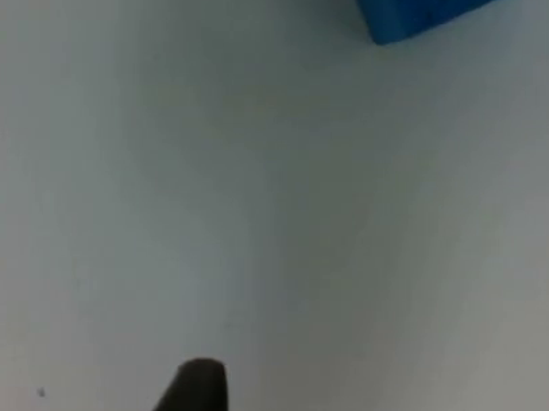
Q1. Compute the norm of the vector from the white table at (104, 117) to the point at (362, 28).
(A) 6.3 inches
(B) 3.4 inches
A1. B

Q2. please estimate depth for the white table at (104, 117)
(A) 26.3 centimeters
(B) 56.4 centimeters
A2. A

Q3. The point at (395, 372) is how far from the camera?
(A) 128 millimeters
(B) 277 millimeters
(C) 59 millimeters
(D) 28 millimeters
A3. B

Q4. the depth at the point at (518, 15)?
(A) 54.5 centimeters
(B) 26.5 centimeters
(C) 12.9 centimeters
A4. B

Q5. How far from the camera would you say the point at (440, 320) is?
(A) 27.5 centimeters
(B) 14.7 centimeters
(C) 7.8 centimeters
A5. A

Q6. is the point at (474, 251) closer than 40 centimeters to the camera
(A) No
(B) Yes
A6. B

